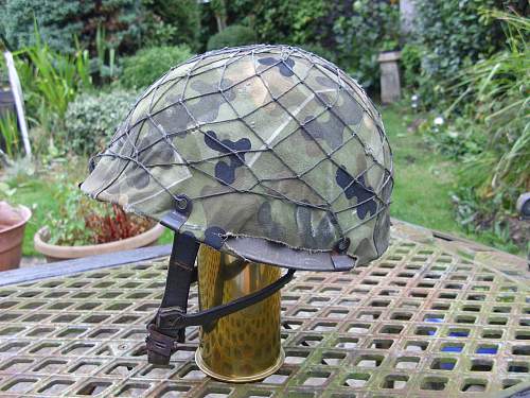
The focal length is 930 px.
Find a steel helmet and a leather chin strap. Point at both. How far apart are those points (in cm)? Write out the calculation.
Steel helmet: pixel (252, 169), depth: about 78.9 cm
Leather chin strap: pixel (178, 303), depth: about 83.4 cm
Gap across the image: about 13.6 cm
Depth gap = 83.4 - 78.9 = 4.5 cm
Straight-line distance = sqrt(gap across the image^2 + depth gap^2) = sqrt(13.6^2 + 4.5^2) = 14.3 cm
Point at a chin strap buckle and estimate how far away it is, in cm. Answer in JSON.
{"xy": [159, 346], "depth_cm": 83.8}
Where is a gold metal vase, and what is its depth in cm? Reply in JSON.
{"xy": [241, 328], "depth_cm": 89.8}
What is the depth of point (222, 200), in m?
0.785
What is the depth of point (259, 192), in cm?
78.6
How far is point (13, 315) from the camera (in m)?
1.049
